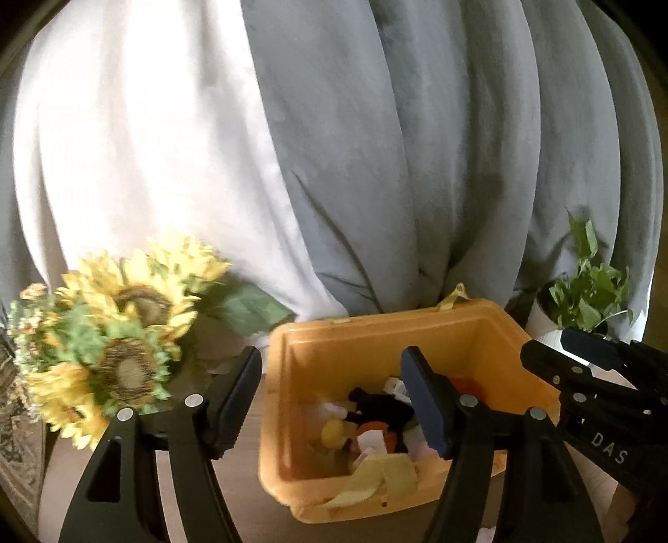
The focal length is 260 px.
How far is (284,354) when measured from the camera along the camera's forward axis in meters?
0.26

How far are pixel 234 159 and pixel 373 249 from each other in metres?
0.19

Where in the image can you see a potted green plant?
(589,293)

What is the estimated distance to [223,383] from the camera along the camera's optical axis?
8.5cm

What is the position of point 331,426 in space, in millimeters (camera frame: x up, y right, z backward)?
(-146, 1, -235)

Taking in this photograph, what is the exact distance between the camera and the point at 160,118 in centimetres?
19.1

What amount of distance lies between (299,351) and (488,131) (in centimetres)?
35.4

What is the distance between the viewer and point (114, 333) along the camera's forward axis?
0.13 metres

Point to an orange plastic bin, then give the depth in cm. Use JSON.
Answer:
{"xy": [376, 338], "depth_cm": 29.0}

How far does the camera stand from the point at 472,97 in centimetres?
22.7

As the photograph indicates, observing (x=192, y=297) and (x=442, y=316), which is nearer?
(x=192, y=297)

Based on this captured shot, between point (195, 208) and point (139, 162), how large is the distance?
0.11 meters

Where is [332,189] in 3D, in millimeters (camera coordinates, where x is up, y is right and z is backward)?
(104, 2, -271)

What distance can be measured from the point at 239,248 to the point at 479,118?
0.34 m

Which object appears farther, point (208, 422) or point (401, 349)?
point (401, 349)

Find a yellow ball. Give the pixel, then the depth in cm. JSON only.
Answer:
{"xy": [332, 432], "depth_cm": 23.0}

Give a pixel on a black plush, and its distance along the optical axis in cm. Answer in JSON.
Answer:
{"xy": [382, 407], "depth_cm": 26.9}

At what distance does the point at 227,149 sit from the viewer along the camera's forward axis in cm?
22.5

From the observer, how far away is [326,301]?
1.280 ft

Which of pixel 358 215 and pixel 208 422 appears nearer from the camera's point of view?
pixel 208 422

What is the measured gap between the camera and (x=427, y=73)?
18.6cm
